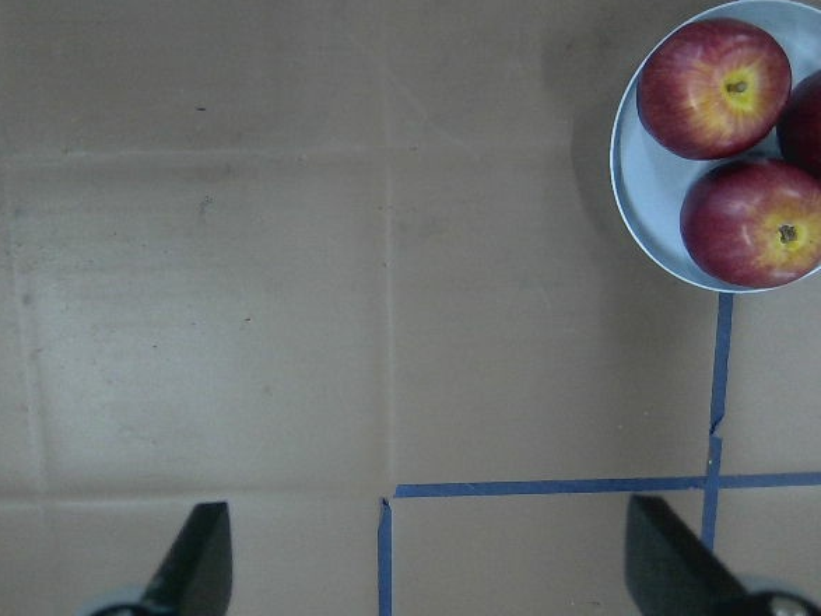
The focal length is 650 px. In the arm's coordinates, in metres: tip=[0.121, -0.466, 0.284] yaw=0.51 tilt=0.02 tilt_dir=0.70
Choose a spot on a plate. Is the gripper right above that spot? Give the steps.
Plate: at (646, 181)
Where the gripper would land: (390, 325)
Error right in the image ≈ 0.168 m
Error up in the image ≈ 0.093 m
Image right, in the arm's axes = (cos(yaw), sin(yaw)) = (cos(0.51), sin(0.51)) = (0.873, 0.488)
Image up, in the arm's axes = (-sin(yaw), cos(yaw)) = (-0.488, 0.873)
Move = error right × image right + error up × image up = 0.168 × (0.873, 0.488) + 0.093 × (-0.488, 0.873) = (0.101, 0.163) m
New position = tip + move = (0.121, -0.466) + (0.101, 0.163) = (0.222, -0.303) m
Length of the move = √(0.101² + 0.163²) = 0.192 m
Lined up (within 0.02 m)? 0.192 ≥ 0.02, so no
